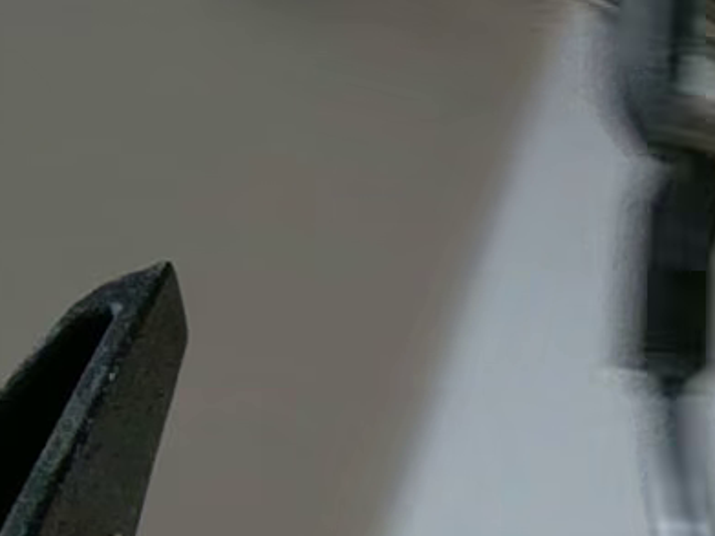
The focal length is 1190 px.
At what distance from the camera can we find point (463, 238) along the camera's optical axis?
0.56 metres

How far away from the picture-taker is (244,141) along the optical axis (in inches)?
22.52

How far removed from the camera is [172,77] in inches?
23.03

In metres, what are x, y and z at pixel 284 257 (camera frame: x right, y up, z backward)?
(-0.031, 0.004, -0.542)

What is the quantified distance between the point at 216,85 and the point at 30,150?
91mm

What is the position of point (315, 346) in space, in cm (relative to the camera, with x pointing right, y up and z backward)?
(-1.7, -3.5, -52.1)

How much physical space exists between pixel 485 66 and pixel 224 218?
16.8cm

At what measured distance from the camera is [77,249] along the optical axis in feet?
1.74

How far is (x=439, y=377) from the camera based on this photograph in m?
0.53

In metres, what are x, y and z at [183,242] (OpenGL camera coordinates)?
(-0.074, 0.010, -0.537)

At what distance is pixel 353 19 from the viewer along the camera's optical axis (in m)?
0.62

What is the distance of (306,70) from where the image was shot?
1.966 feet

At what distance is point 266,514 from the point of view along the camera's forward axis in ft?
1.57

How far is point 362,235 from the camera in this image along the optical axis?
21.87 inches
